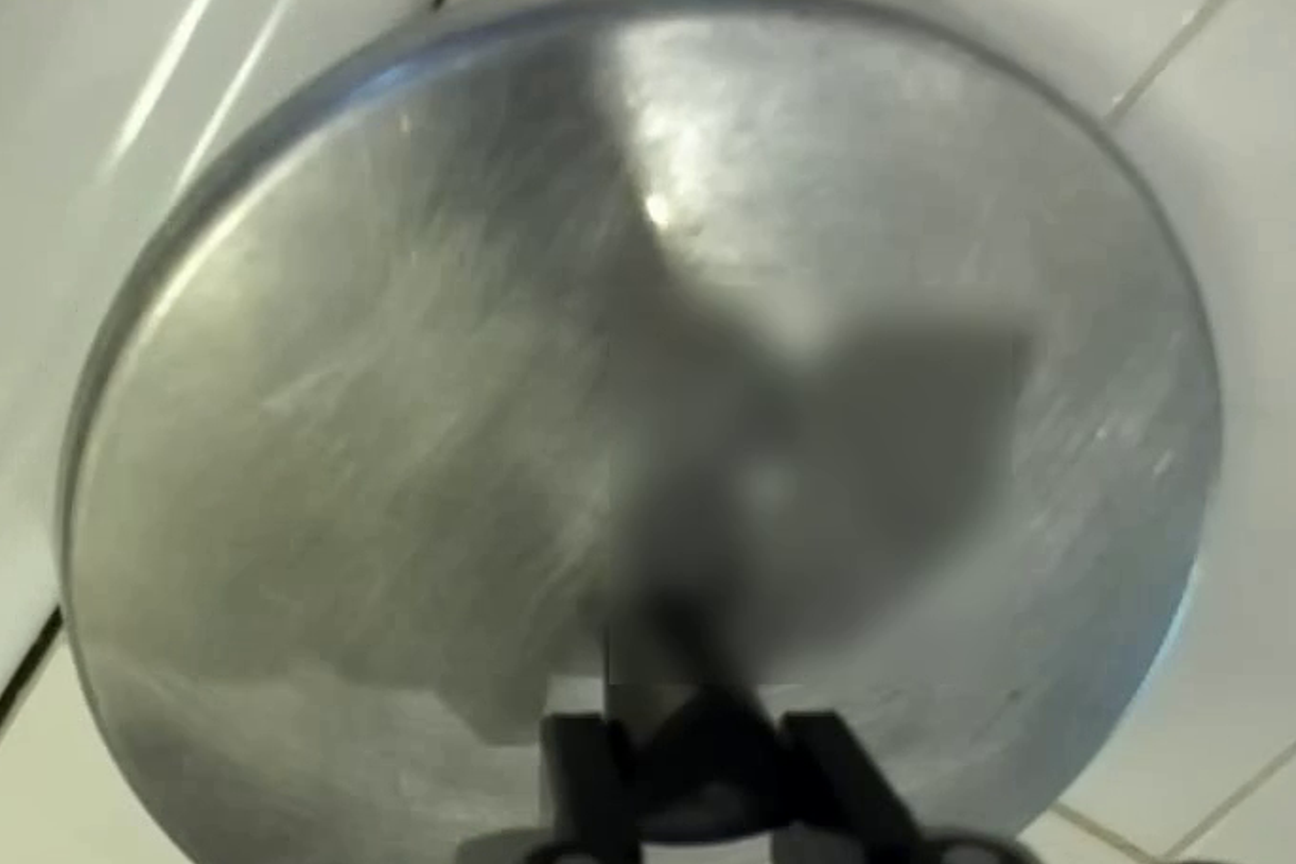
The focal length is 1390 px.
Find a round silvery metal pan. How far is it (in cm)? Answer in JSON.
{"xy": [672, 292], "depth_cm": 15.6}
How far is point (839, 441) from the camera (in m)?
0.167
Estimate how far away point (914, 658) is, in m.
0.184
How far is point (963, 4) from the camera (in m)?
0.175
